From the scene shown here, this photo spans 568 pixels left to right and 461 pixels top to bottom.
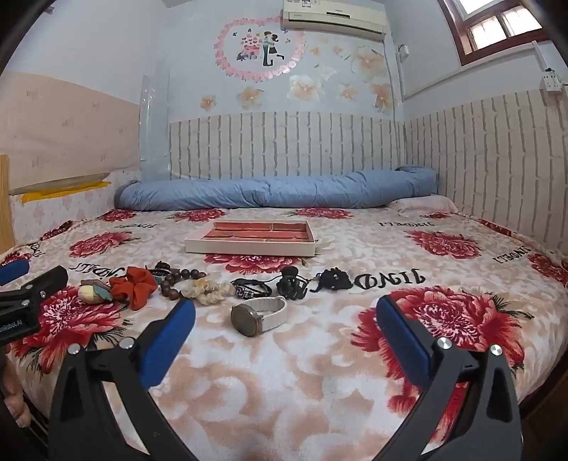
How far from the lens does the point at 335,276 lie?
0.405 m

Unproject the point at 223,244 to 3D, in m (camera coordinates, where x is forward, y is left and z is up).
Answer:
(0.515, 0.149, -0.028)

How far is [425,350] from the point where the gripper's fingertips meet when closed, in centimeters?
8.6

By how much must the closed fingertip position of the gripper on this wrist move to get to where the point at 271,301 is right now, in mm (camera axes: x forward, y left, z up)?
(173, 21, -63)

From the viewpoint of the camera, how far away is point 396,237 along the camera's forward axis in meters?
0.635

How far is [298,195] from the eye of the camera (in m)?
1.116

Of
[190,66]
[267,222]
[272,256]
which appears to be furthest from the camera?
[190,66]

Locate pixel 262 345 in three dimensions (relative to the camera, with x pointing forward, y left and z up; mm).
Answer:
(227, 26, -130)

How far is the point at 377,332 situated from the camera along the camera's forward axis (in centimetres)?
23.8

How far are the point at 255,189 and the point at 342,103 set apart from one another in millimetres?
962

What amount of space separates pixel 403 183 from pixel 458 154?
1.324 feet

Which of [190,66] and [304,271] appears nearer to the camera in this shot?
[304,271]

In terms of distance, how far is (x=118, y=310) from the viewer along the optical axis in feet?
0.851

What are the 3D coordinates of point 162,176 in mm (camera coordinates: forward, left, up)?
(1470, 953, 436)

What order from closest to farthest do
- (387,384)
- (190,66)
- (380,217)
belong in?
(387,384)
(380,217)
(190,66)

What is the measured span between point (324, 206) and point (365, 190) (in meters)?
0.240

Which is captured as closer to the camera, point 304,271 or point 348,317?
point 348,317

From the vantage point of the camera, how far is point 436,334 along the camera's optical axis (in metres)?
0.209

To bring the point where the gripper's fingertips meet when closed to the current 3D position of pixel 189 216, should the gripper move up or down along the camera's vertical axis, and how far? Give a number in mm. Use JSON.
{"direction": "up", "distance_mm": 111}

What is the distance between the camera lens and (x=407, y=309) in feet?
0.906

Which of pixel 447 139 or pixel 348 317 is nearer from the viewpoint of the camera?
pixel 348 317

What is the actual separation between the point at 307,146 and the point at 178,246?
120.6cm

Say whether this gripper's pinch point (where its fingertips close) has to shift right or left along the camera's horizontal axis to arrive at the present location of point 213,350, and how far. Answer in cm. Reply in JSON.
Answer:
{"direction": "left", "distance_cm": 8.1}

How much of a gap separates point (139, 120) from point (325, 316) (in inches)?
71.26

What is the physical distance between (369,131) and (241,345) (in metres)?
1.652

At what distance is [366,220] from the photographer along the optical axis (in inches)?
33.97

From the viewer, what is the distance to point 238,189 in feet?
3.688
